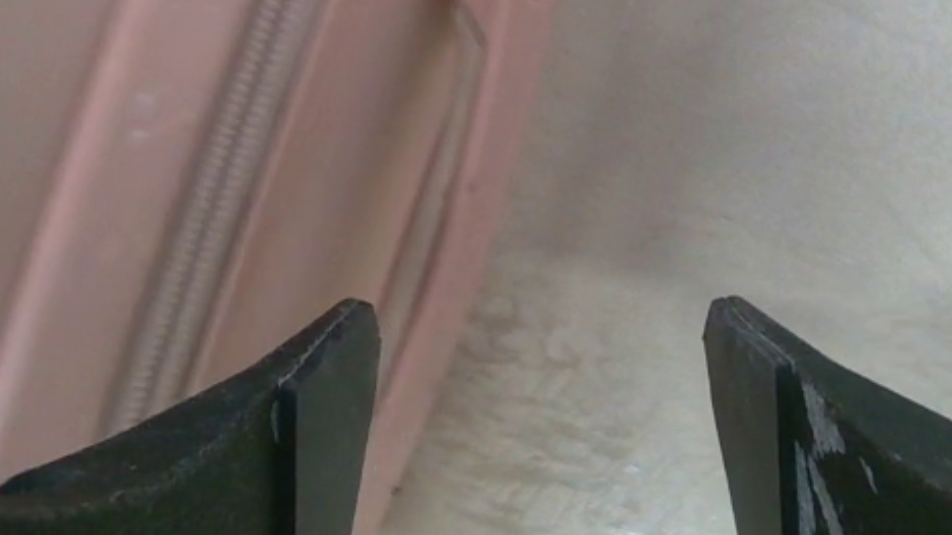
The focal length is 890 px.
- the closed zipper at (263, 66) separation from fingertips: 6.2 cm.
